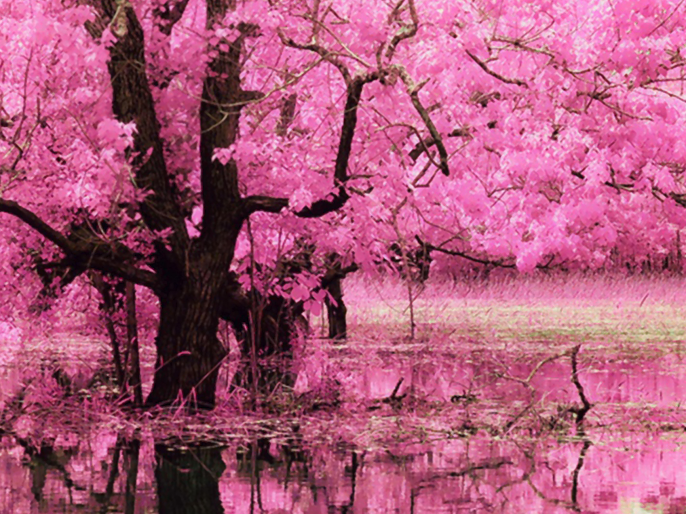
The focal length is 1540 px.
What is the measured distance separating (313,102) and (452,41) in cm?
286

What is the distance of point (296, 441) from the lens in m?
16.0

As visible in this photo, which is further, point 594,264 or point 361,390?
point 594,264

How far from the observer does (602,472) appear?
13038 millimetres

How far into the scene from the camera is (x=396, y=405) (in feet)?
61.6

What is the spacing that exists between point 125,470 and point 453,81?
407 inches

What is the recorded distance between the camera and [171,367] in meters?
18.7

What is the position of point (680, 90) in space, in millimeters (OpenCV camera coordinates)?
(5993, -2961, 27041)

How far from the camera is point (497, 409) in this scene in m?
18.7

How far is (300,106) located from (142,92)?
13.7 ft

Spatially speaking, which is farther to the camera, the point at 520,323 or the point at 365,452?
the point at 520,323

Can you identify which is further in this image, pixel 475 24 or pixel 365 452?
pixel 475 24

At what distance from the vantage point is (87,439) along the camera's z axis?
1648cm

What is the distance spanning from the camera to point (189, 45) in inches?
722

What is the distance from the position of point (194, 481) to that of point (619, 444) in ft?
14.8

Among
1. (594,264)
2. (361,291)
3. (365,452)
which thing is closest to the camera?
(365,452)

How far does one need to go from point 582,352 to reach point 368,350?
4206 millimetres

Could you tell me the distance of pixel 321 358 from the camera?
88.0 feet

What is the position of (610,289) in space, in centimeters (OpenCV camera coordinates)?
(978, 120, 5587)

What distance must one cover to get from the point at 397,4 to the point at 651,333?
777 inches

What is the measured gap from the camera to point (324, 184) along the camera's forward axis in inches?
718

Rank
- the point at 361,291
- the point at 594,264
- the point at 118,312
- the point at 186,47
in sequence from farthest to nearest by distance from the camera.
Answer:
the point at 361,291, the point at 594,264, the point at 118,312, the point at 186,47

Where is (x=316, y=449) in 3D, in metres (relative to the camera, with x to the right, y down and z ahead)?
(-0.26, 1.91, 15.27)
